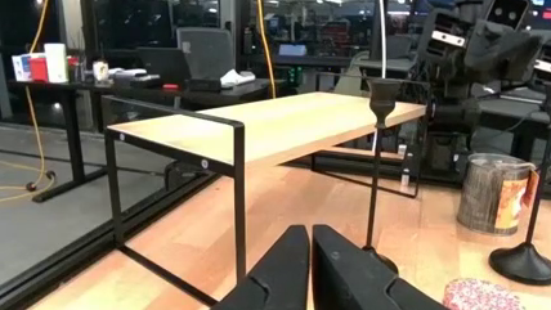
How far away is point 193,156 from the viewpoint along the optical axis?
13.82 inches

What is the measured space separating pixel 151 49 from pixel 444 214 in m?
2.198

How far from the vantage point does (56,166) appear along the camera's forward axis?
317.8cm

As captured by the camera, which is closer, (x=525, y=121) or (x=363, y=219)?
(x=363, y=219)

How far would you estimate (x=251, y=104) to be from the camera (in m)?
0.593

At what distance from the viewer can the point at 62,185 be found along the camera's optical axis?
9.099 feet

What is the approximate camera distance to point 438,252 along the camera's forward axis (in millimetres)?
496

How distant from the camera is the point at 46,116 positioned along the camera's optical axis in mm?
3882

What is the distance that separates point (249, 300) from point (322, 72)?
2990 millimetres

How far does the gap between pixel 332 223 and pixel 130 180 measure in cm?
265.2

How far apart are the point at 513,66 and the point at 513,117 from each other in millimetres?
628

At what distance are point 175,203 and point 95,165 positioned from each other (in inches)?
115.93

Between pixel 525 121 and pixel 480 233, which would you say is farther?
pixel 525 121

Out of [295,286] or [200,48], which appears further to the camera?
[200,48]

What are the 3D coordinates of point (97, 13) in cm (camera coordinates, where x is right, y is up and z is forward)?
(-149.5, 118.5, 349.1)

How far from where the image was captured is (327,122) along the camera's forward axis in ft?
1.603

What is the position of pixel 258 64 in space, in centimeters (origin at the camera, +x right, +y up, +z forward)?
(-13.1, 66.5, 311.6)

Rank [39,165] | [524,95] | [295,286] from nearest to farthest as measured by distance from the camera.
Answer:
[295,286], [524,95], [39,165]

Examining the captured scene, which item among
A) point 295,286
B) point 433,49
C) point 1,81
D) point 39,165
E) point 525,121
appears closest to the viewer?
point 295,286

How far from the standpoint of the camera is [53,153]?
346.1 cm

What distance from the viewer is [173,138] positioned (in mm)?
395

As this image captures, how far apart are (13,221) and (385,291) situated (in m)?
2.792

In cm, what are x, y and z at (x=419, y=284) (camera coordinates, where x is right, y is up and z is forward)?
(14.9, -13.5, 43.1)
